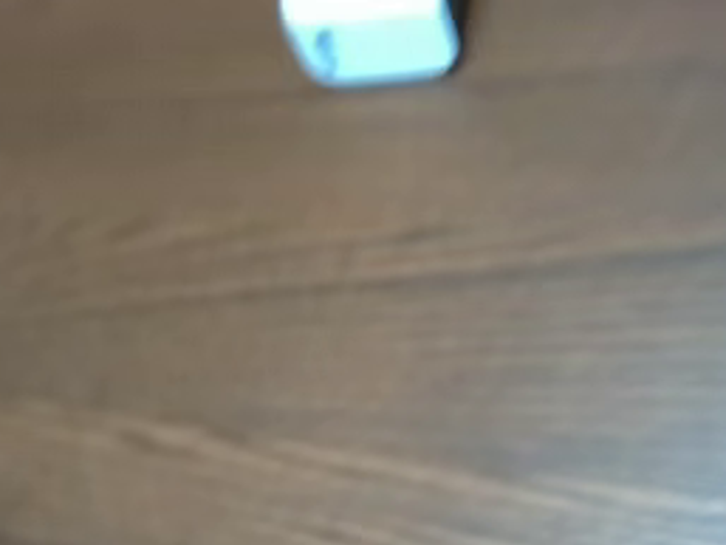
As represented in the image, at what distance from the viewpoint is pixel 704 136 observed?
443 mm

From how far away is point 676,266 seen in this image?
0.419 meters

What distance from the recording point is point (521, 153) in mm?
476

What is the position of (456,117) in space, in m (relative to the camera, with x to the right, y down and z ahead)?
(0.050, -0.083, 0.502)

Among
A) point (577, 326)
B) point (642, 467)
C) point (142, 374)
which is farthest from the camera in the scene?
point (142, 374)

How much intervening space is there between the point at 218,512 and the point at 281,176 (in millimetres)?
194

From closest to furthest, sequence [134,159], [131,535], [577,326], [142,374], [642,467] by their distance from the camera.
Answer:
[642,467] < [577,326] < [131,535] < [142,374] < [134,159]

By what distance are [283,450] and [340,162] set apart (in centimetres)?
16.6

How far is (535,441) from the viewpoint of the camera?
1.330 feet

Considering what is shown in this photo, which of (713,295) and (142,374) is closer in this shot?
(713,295)

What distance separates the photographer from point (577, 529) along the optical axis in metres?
0.382

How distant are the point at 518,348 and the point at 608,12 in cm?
19.4

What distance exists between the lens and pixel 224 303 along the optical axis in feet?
1.659

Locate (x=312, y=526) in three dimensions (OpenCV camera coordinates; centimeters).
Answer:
(-2.4, 12.1, 42.7)

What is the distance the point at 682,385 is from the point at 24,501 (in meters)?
0.350

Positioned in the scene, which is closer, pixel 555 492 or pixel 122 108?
pixel 555 492

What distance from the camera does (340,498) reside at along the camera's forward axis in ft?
1.403

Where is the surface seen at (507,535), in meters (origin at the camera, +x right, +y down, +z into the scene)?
(0.063, 0.114, 0.392)

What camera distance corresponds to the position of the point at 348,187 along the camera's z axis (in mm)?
509

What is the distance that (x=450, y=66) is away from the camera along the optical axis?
513 mm

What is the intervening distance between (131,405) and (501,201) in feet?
0.744

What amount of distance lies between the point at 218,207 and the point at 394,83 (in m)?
0.123

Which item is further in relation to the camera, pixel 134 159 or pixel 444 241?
pixel 134 159
